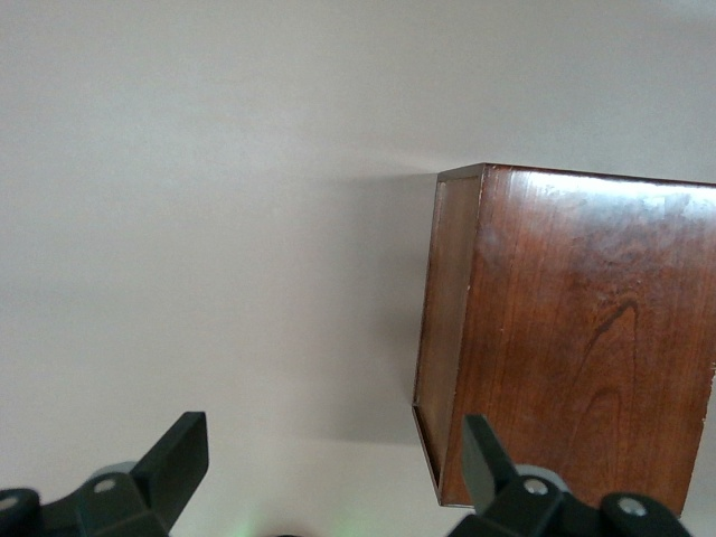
Question: What vertical jog, in the tool frame, puts the fingertips in line with the wooden box at (571, 312) (metres)?
Answer: 0.003 meters up.

Question: What is the forward (approach-axis) distance from the jaw tips to the wooden box at (571, 312) (metres)?
Answer: 0.246 meters.

Question: How much lateral travel brings the tool tip in line with the wooden box at (571, 312) (metres)?
Answer: 0.208 meters to the right.

